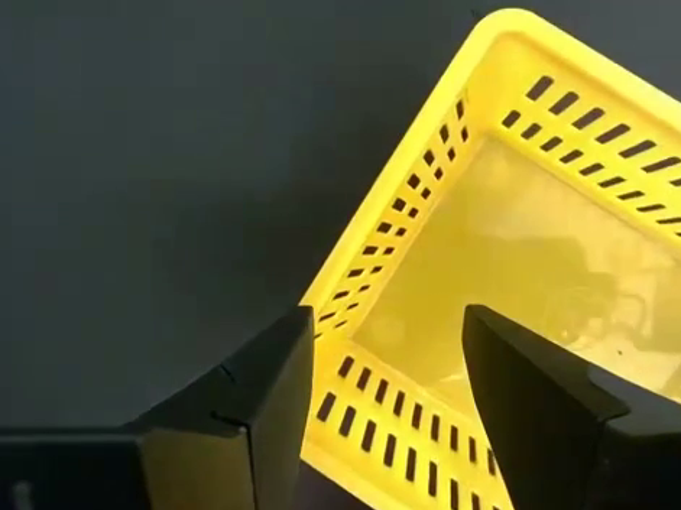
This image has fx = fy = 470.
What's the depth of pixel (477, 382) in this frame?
97 millimeters.
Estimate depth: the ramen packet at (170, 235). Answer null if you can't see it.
null
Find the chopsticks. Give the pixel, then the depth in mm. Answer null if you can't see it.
null
